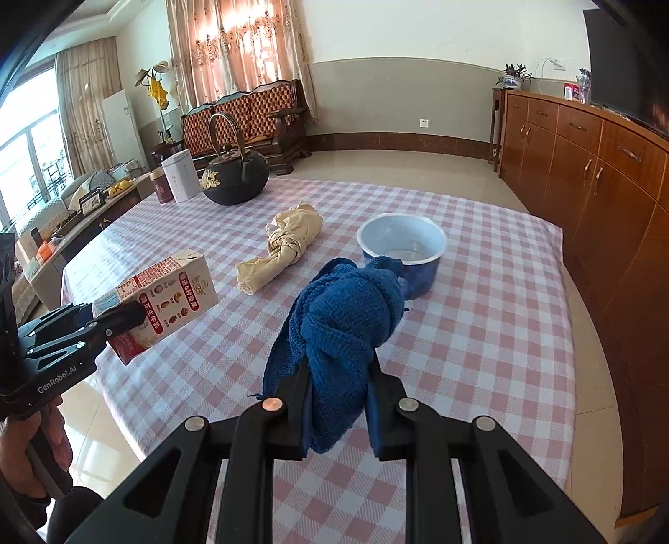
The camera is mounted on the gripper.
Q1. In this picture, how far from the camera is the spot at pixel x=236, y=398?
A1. 17.9 cm

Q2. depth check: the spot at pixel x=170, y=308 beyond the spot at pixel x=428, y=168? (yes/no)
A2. no

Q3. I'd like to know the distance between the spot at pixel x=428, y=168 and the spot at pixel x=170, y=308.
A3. 211.8 cm

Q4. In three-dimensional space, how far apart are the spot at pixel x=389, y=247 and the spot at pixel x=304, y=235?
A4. 10.0 cm

